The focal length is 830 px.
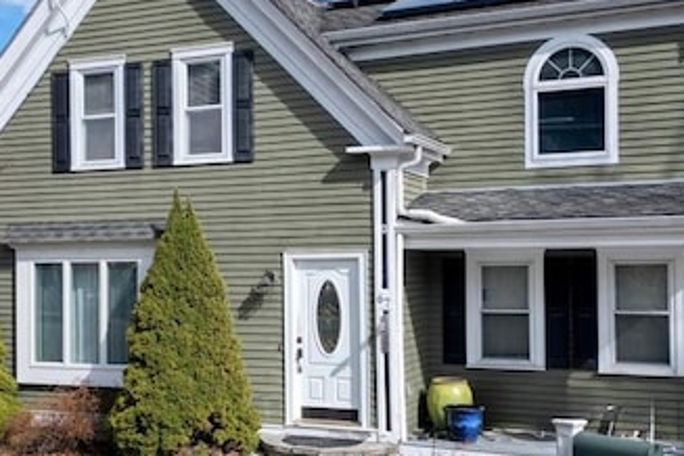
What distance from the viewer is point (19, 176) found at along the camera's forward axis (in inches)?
499

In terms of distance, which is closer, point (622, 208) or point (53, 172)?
point (622, 208)

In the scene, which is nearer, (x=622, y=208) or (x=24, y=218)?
(x=622, y=208)

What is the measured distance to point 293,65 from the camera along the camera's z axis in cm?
1138

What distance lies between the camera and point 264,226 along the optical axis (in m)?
11.5

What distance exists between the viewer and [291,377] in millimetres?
11301

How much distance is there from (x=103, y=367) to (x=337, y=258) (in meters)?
3.86

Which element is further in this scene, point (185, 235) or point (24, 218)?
point (24, 218)

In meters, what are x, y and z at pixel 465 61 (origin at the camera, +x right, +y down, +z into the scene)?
(1.76, -2.40, 12.24)

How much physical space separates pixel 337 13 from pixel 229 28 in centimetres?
304

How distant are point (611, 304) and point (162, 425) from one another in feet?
19.6

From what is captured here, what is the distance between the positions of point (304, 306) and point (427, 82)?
3846mm

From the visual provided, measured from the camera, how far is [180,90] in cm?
1200

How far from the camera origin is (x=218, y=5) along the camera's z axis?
11.8 m

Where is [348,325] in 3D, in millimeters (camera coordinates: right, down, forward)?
(72, 1301, 11183)

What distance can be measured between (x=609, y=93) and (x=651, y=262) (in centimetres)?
233

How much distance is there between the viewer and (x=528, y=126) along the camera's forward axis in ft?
39.0

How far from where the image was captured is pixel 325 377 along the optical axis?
11336 mm

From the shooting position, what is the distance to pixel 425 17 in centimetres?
1252

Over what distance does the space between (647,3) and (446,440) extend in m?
6.21

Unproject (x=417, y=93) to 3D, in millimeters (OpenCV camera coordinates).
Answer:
(1102, -2004, 12529)
